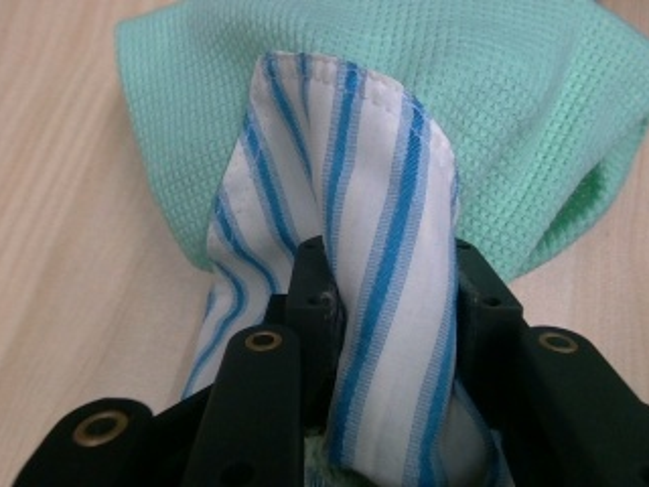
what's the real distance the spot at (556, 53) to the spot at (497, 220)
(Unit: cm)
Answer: Around 4.0 cm, point to point.
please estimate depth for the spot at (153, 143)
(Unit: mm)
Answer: 127 mm from the camera.
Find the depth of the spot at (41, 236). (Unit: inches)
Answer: Approximately 6.3 in.
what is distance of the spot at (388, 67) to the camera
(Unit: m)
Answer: It's about 0.096 m away.
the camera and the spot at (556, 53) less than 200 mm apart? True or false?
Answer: True
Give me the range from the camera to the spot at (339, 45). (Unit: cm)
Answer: I'd say 9.5 cm.
